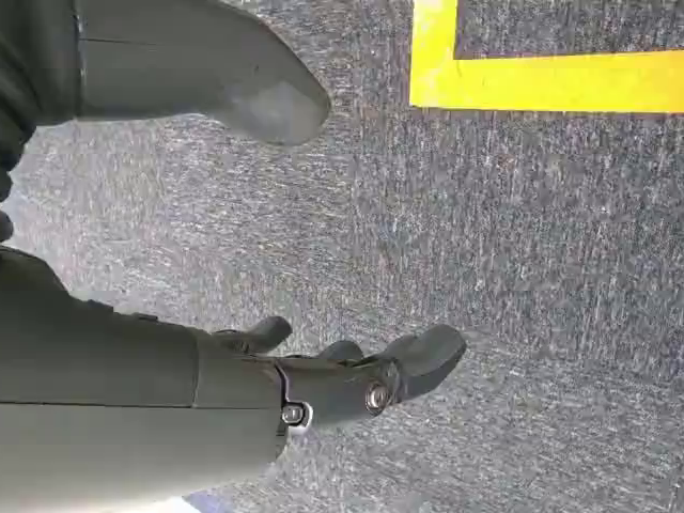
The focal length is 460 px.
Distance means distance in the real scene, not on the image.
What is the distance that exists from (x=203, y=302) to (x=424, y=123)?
66.9 centimetres

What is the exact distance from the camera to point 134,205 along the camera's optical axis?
3.663ft

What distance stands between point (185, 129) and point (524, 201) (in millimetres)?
675

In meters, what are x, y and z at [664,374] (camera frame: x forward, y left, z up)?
(0.545, -0.380, -0.140)

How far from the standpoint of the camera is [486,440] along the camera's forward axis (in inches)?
27.92

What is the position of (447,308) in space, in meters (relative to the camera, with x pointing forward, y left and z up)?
(0.689, -0.156, -0.077)

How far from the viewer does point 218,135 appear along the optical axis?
878mm

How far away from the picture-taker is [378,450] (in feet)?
2.783

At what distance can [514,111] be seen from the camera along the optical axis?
1.854ft

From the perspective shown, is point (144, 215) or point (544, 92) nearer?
point (544, 92)

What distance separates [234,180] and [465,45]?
0.490 meters

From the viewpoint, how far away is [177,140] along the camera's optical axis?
95.3 cm

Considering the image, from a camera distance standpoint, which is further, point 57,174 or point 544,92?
point 57,174

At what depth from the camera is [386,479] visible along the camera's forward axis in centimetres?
85.8

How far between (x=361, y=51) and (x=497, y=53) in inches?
7.73

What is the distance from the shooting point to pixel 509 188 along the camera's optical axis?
0.592m

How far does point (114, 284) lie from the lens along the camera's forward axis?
128.3 centimetres

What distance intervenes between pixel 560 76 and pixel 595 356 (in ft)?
1.127

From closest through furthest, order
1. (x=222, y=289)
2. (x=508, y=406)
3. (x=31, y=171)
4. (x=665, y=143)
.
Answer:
1. (x=665, y=143)
2. (x=508, y=406)
3. (x=222, y=289)
4. (x=31, y=171)

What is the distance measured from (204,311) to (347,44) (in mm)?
669

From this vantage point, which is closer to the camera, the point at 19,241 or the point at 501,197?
the point at 501,197

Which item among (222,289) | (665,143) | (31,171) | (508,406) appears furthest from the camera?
(31,171)

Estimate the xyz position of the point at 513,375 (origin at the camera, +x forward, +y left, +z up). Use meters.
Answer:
(0.655, -0.243, -0.169)
